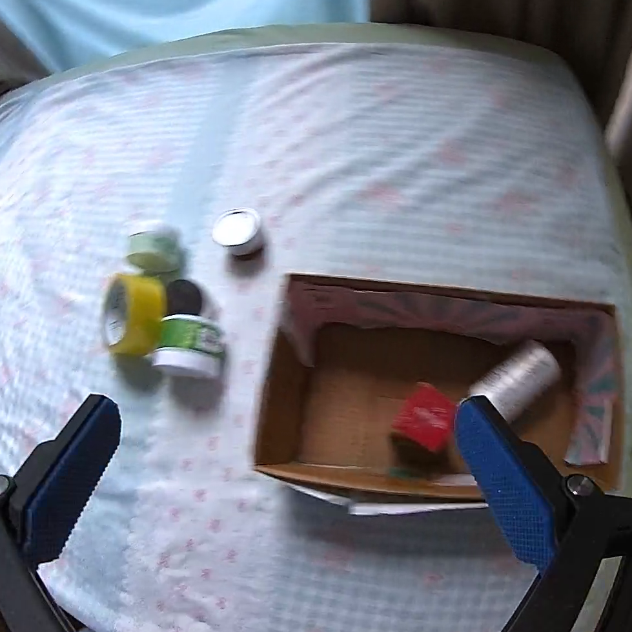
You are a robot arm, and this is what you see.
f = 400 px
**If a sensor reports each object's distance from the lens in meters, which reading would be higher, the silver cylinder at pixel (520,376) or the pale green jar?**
The pale green jar.

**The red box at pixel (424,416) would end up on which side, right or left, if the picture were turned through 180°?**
Left.

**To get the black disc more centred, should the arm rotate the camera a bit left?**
Yes.

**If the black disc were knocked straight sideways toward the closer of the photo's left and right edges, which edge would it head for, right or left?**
Left.

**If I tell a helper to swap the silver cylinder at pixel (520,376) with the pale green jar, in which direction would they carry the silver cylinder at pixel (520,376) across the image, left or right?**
Left.

